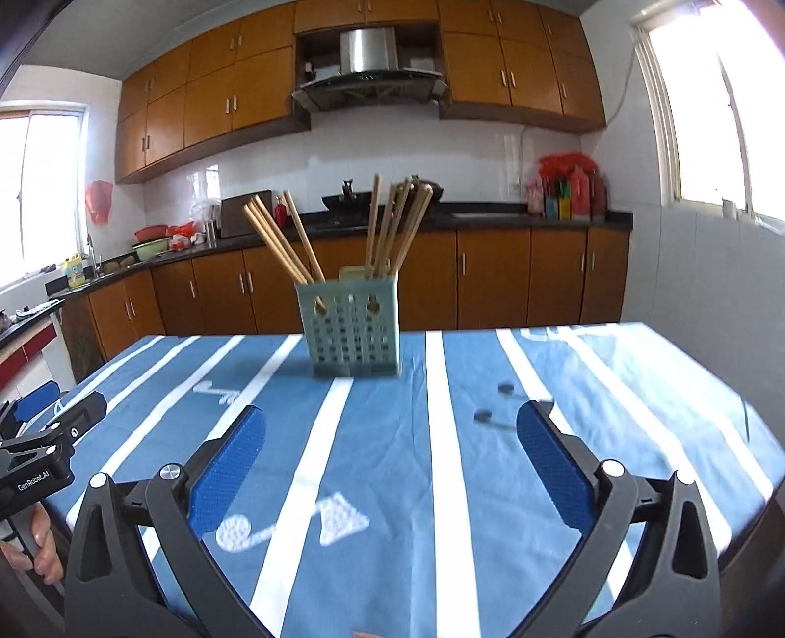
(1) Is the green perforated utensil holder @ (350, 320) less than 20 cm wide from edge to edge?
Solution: yes
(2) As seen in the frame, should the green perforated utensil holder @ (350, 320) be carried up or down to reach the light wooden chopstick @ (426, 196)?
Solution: up
